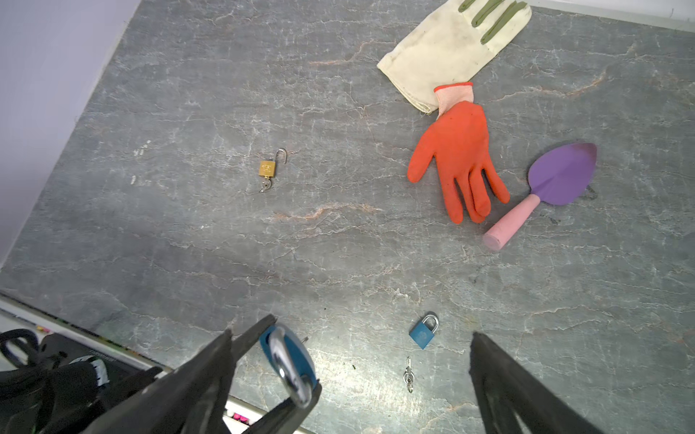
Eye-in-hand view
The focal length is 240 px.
1. Sweeping the brass padlock near (266,170) closer to the orange glove: fingers go on which side of the brass padlock near (266,170), left or right, in the camera view?
a) right
b) left
b) left
2. If the purple trowel were knocked directly away from the smaller blue padlock near (423,333), would it slide toward the right or left edge of the picture?
a) right
b) left
a) right
3. Is the purple trowel the wrong answer to 'which is more to the left in this image, the purple trowel or the smaller blue padlock near (423,333)?'
a) yes
b) no
a) yes
4. If this photo were flipped upside down, would the orange glove appear above the smaller blue padlock near (423,333)?
a) yes
b) no
b) no
5. If the orange glove and the brass padlock near (266,170) are sorted by x with reverse=False, which ends up last, the orange glove or the brass padlock near (266,170)?
a) the orange glove
b) the brass padlock
a) the orange glove
